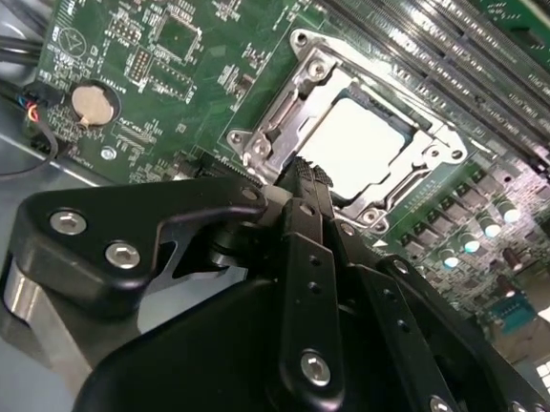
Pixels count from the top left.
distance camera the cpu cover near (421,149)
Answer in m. 0.18 m.
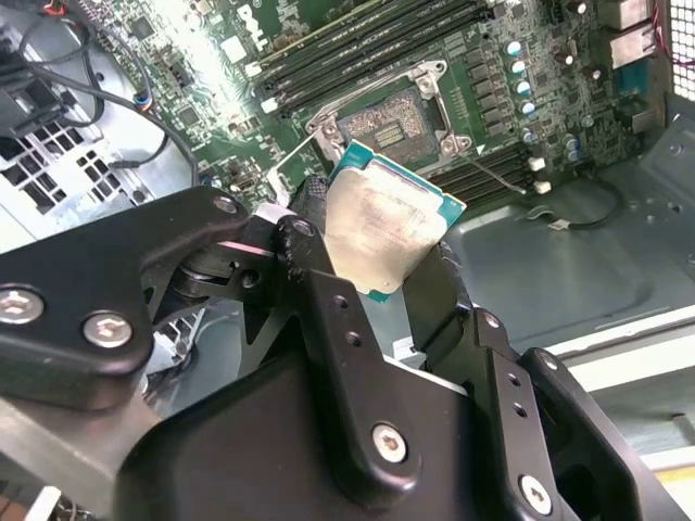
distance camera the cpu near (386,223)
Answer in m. 0.14 m.
